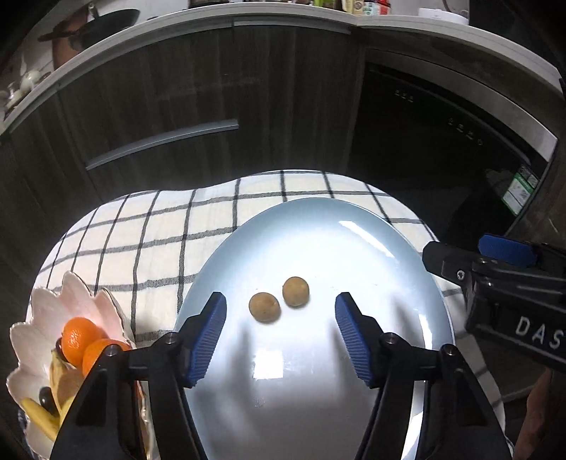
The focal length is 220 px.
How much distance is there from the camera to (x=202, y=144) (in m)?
0.630

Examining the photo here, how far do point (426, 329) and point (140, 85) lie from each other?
79.5cm

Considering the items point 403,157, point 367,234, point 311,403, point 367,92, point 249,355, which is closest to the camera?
point 311,403

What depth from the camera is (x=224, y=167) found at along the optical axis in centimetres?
72.3

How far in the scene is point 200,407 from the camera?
0.113m

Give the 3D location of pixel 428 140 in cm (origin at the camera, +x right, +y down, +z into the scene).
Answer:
(34.5, -23.3, 37.9)

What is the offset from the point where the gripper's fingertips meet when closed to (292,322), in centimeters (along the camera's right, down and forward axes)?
(1.0, 3.2, 3.7)

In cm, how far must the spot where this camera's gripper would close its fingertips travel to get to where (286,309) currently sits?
5.0

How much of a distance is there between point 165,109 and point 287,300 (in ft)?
2.158

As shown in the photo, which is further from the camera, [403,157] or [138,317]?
[403,157]

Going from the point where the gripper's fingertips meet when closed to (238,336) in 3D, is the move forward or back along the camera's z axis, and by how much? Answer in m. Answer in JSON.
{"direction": "forward", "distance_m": 0.027}

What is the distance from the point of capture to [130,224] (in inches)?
9.51

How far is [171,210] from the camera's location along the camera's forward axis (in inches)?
10.06

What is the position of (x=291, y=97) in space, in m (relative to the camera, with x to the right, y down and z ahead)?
(0.034, -0.451, 0.579)

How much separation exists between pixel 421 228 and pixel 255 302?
9.06 inches

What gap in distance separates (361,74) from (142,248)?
0.755m

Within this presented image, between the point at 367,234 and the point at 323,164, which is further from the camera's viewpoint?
the point at 323,164

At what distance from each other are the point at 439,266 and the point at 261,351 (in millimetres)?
137

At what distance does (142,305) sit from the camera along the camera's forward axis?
174mm

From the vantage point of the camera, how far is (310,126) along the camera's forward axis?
67.2cm

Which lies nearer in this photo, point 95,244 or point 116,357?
point 116,357

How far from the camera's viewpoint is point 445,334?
0.133 metres

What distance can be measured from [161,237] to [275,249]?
13.6cm

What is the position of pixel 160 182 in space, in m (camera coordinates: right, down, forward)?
(-0.437, -0.213, 0.682)

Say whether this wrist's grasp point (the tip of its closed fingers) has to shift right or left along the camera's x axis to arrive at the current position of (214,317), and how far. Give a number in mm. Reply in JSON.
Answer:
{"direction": "left", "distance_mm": 32}

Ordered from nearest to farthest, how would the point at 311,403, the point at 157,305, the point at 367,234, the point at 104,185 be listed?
the point at 311,403 → the point at 157,305 → the point at 367,234 → the point at 104,185

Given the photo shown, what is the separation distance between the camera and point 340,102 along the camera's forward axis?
0.615m
